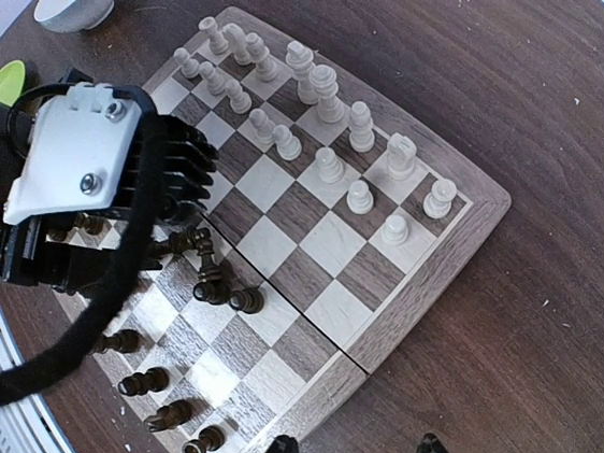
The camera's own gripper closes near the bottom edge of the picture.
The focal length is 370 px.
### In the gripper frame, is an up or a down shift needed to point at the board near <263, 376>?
Down

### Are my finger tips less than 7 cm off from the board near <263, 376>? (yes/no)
No

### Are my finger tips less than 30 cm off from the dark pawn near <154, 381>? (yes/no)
Yes

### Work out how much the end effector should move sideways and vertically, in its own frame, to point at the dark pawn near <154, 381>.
12.8 cm to the left, 7.0 cm down

